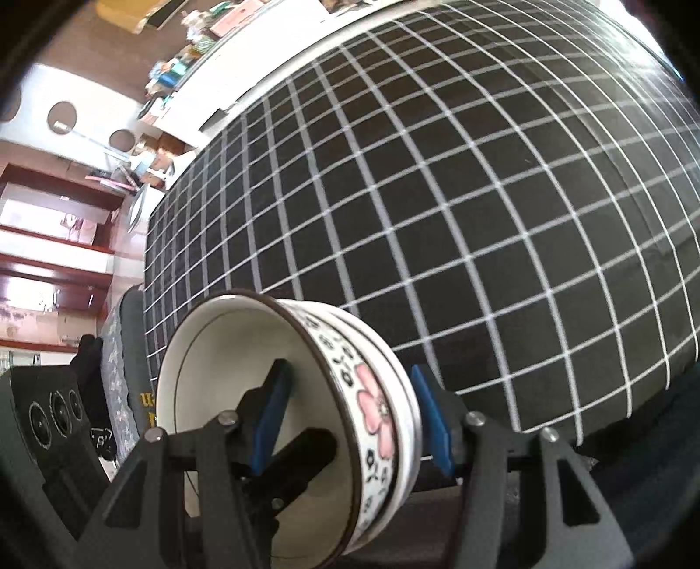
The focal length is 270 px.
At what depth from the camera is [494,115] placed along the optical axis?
196mm

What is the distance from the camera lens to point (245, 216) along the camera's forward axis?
328mm

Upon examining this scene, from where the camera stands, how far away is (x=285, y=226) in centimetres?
29.2

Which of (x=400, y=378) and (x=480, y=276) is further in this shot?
(x=480, y=276)

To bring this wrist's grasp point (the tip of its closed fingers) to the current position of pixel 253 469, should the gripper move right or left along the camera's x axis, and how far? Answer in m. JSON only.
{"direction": "left", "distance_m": 0.029}

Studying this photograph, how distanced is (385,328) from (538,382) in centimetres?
13.8

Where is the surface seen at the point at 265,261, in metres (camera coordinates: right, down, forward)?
(-0.099, -0.041, 0.299)

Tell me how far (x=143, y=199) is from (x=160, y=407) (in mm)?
1732

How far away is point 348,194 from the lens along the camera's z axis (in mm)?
259

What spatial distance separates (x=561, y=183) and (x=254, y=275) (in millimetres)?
341

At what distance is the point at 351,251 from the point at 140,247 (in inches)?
86.26

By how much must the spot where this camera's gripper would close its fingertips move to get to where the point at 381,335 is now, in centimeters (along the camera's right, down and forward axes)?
(2.5, -0.3, 9.7)

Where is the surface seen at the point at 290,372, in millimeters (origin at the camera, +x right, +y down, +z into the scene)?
(-28, 35, 118)

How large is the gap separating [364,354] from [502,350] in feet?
0.471

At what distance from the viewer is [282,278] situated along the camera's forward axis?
284mm

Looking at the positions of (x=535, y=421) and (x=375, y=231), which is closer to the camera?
(x=535, y=421)

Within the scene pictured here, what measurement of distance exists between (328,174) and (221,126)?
1530 mm

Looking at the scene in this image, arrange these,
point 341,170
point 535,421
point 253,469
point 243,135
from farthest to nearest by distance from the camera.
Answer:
point 243,135
point 341,170
point 535,421
point 253,469

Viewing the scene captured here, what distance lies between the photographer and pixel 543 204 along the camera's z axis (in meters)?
0.174

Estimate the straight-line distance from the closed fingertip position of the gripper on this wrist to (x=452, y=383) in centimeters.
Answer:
10.9

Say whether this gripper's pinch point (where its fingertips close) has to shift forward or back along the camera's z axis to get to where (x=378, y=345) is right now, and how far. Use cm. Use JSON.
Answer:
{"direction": "back", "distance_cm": 2.6}

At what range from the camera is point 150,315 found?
44.6cm

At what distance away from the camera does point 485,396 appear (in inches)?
7.13

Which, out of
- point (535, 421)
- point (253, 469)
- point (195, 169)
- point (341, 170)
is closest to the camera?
point (253, 469)

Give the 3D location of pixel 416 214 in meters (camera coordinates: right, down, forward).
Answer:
(0.059, -0.073, 0.225)

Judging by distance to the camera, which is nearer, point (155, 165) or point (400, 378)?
point (400, 378)

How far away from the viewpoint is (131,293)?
2.055 ft
